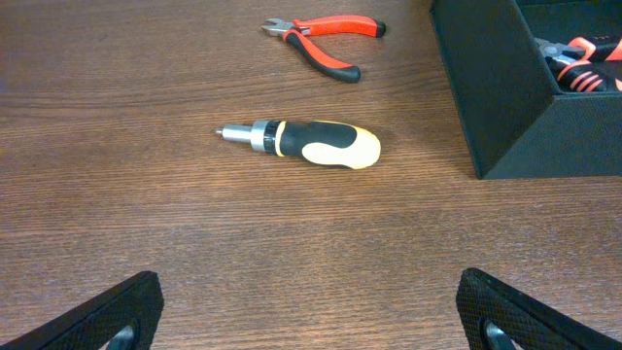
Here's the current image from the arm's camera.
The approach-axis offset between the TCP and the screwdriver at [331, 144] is 11.4 cm.
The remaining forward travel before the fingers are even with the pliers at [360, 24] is 23.7 cm.
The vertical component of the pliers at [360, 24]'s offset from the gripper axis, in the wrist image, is 7.0 cm up.
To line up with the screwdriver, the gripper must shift right.
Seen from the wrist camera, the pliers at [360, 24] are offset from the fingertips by 4.2 cm to the right.
